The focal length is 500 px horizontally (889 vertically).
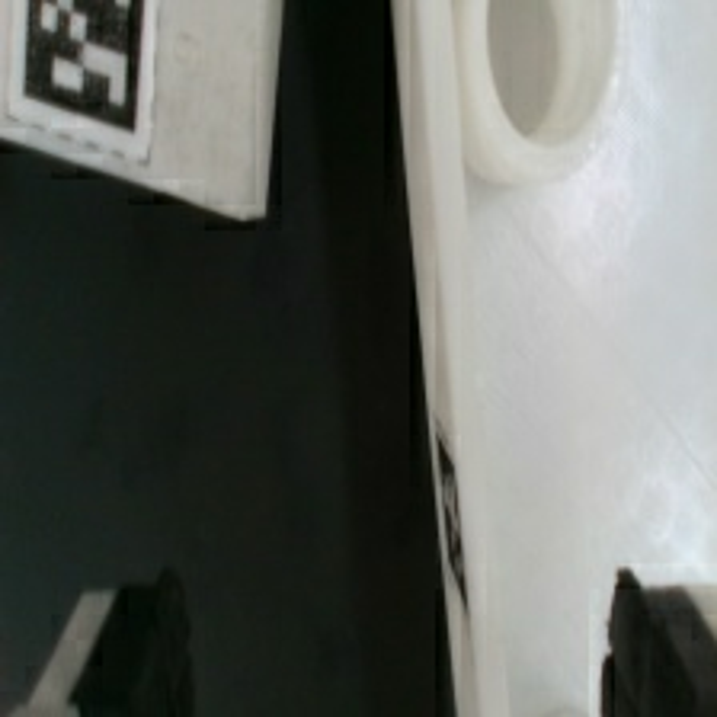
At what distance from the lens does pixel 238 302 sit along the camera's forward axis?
126 millimetres

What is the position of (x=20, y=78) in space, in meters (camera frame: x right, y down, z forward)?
(-0.062, -0.028, 0.092)

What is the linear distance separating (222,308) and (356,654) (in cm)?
6.3

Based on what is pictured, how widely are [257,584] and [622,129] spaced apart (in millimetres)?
114

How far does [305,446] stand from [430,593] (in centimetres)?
4.1

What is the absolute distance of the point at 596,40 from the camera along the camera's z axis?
0.11m

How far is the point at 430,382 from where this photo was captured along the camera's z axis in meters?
0.12

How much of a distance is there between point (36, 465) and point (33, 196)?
0.04m

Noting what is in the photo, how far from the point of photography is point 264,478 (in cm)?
13.1

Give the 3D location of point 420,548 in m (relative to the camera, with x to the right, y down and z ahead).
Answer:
(0.015, 0.030, 0.136)

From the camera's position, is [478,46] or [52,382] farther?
[52,382]

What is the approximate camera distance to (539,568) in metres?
0.14

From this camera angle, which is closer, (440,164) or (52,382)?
(440,164)

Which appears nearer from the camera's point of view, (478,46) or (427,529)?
(478,46)

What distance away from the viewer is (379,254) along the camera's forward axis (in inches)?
5.05

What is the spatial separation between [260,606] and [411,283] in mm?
62

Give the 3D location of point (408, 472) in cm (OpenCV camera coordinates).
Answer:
(1.2, 1.8, 13.4)

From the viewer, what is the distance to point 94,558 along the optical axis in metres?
0.13

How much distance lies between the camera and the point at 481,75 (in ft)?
0.33

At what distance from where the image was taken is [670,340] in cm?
13.3

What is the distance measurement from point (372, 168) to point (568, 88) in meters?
0.05
